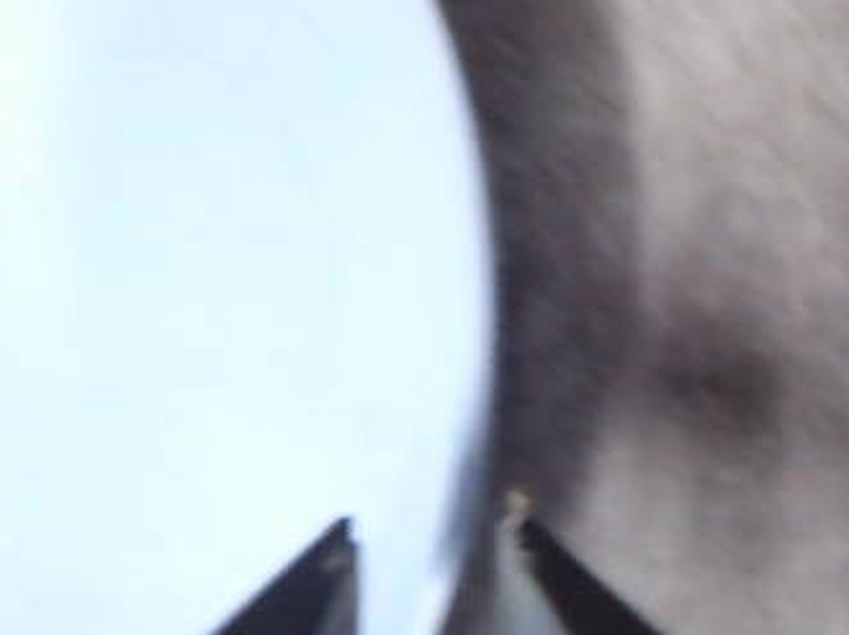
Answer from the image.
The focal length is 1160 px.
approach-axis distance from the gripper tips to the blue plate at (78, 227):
10 cm
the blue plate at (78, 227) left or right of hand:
left
